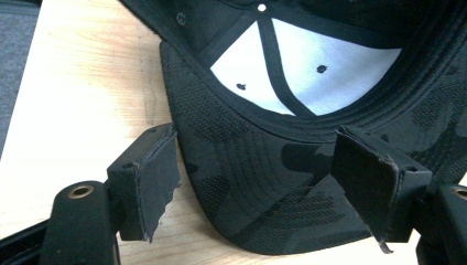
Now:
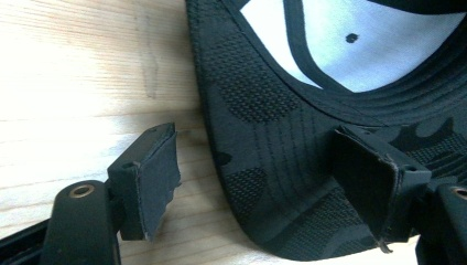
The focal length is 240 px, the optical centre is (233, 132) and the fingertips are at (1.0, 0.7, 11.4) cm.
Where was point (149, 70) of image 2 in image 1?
[149, 102]
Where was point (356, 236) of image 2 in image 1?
[313, 236]
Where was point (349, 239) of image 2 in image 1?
[308, 237]
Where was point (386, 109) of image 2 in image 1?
[330, 129]
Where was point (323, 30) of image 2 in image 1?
[298, 63]
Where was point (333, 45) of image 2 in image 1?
[306, 76]
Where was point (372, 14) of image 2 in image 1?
[338, 49]
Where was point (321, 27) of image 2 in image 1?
[296, 60]
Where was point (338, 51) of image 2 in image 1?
[310, 80]
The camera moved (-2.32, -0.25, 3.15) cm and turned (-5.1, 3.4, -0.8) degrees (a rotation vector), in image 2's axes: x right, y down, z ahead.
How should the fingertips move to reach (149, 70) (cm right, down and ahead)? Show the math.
Match in image 1: (149, 102)
Lens distortion: small
With the camera's turn undone = (149, 102) rotated by (5.1, -3.4, 0.8) degrees = (132, 78)
Shift in x = 132 - 149 = -17 px
Pixels from centre = 132 - 233 = -101 px
Depth = (focal length · move right - pixels from centre · move ahead) / shift = (240 · (-2.32) - (-101) · 3.15) / (-17) = (-556.8 - (-318.15)) / (-17) = -238.65 / (-17) = 14.0 cm
Right of the camera = (x - centre x) · depth / focal length = (149 - 233) · 14.0 / 240 = -4.9 cm
Down from the camera = (y - centre y) · depth / focal length = (70 - 132) · 14.0 / 240 = -3.6 cm
From the fingertips = (right, down, depth) - fingertips = (-4.9, -3.6, 14.0) - (1.0, 0.7, 11.4) = (-5.9, -4.3, 2.6) cm
Between the fingers? no
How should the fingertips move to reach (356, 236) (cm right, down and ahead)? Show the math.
Match in image 1: (313, 236)
Lens distortion: small
With the camera's turn undone = (313, 236) rotated by (5.1, -3.4, 0.8) degrees = (294, 211)
Shift in x = 294 - 356 = -62 px
Pixels from centre = 294 - 233 = 61 px
Depth = (focal length · move right - pixels from centre · move ahead) / shift = (240 · (-2.32) - 61 · 3.15) / (-62) = (-556.8 - 192.15) / (-62) = -748.95 / (-62) = 12.1 cm
Right of the camera = (x - centre x) · depth / focal length = (356 - 233) · 12.1 / 240 = 6.2 cm
Down from the camera = (y - centre y) · depth / focal length = (236 - 132) · 12.1 / 240 = 5.2 cm
From the fingertips = (right, down, depth) - fingertips = (6.2, 5.2, 12.1) - (1.0, 0.7, 11.4) = (5.2, 4.5, 0.7) cm
Between the fingers? no
